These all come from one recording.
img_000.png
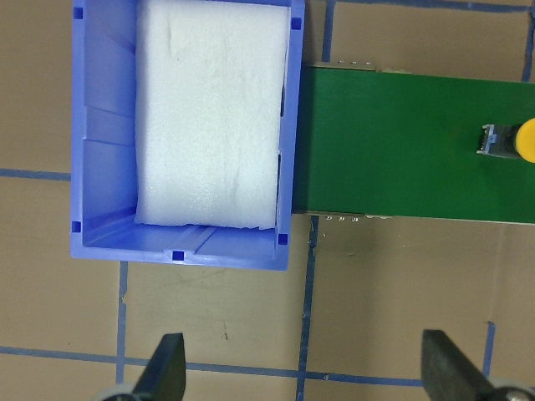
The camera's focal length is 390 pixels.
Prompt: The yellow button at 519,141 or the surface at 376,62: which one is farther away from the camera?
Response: As for the yellow button at 519,141 and the surface at 376,62, the farther away is the surface at 376,62.

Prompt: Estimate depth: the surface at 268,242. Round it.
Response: Looking through the camera, the surface at 268,242 is about 43 centimetres away.

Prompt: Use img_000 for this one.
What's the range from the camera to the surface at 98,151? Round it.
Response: The z-distance from the camera to the surface at 98,151 is 39 centimetres.

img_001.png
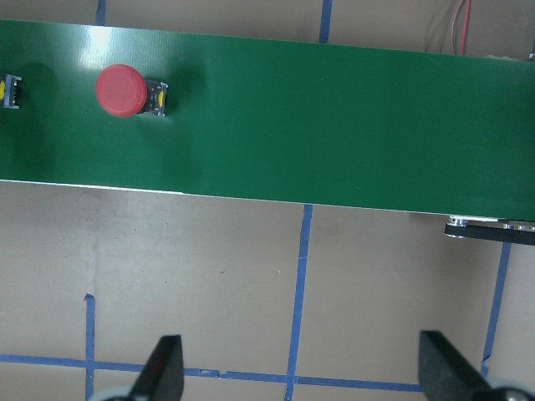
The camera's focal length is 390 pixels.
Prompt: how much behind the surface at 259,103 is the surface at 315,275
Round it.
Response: The surface at 315,275 is farther from the camera than the surface at 259,103 by 10 centimetres.

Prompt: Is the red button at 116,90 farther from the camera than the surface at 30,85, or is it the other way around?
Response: Out of the red button at 116,90 and the surface at 30,85, the one further from the camera is the surface at 30,85.

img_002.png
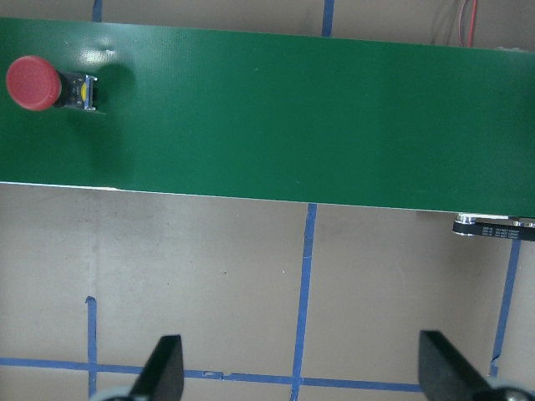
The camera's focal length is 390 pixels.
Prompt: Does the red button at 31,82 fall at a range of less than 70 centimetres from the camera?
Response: Yes.

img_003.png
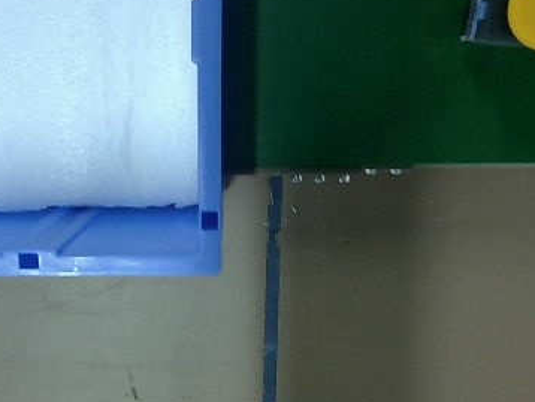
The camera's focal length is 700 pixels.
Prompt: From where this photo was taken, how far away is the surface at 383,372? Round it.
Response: From the viewpoint of this photo, the surface at 383,372 is 53 centimetres away.

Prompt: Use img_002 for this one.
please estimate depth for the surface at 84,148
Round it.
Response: The camera sees the surface at 84,148 at a depth of 35 centimetres.

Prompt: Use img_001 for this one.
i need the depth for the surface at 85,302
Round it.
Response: The z-distance from the camera to the surface at 85,302 is 45 centimetres.

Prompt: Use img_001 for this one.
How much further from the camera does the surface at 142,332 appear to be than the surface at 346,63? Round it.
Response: The surface at 142,332 sits deeper in the scene than the surface at 346,63, by 11 centimetres.

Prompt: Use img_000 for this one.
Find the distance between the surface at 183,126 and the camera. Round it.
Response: The surface at 183,126 lies at roughly 46 centimetres from the camera.

